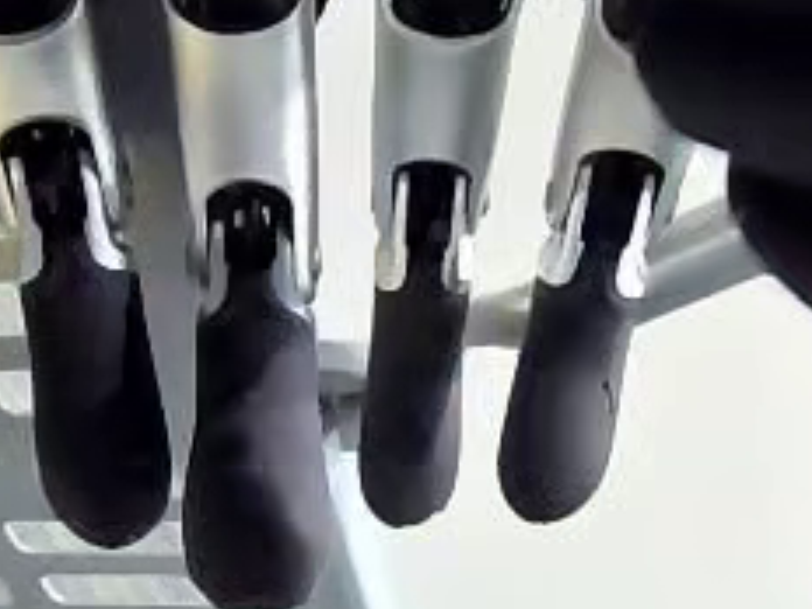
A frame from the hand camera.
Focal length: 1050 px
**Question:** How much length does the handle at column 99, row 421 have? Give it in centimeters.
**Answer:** roughly 5.4 centimeters

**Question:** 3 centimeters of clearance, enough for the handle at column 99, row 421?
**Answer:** yes

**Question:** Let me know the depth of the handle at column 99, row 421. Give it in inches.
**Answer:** roughly 5.4 inches

